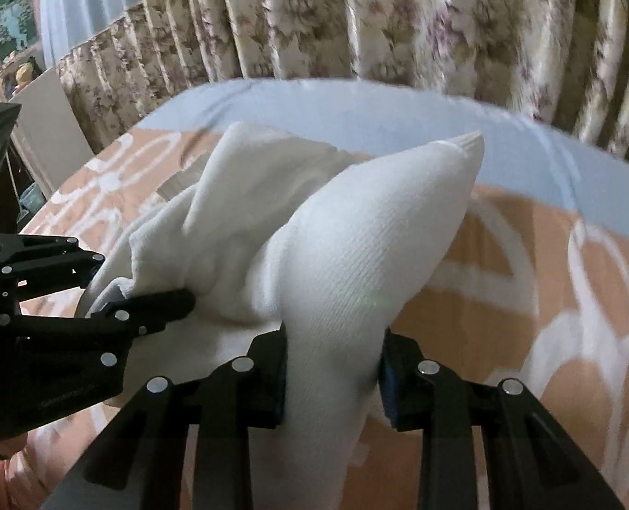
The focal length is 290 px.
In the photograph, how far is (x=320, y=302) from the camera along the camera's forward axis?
10.2 cm

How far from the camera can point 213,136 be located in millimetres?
376

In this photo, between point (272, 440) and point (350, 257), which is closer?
point (272, 440)

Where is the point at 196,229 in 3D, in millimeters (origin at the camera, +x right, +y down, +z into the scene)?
(-61, -13, 137)

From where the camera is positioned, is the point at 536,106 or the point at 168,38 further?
the point at 168,38

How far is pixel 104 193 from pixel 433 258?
1.423ft

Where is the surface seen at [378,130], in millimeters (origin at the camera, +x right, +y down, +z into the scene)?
(77, -151, 318)

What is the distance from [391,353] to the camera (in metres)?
0.087

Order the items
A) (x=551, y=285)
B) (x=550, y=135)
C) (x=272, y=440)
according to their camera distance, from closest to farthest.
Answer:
(x=272, y=440)
(x=551, y=285)
(x=550, y=135)

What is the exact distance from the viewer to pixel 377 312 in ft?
0.316

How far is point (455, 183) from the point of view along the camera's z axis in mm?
139

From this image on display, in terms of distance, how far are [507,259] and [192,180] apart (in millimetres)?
229

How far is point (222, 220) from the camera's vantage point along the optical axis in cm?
14.4

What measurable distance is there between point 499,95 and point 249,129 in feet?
2.040

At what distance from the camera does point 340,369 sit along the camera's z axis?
0.090 metres

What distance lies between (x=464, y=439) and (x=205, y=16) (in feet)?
3.171

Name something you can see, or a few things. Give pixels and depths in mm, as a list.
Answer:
- floral curtain [378,17]: 467 mm

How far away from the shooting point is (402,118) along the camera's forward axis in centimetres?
34.0
